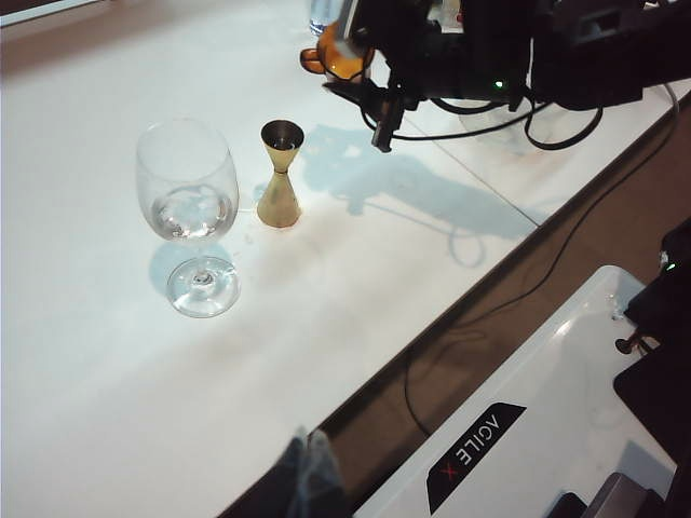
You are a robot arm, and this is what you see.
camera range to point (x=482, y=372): 146 centimetres
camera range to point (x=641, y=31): 37 centimetres
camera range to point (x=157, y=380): 47 centimetres
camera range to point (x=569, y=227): 185 centimetres
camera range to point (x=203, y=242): 41 centimetres
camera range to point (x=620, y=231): 187 centimetres
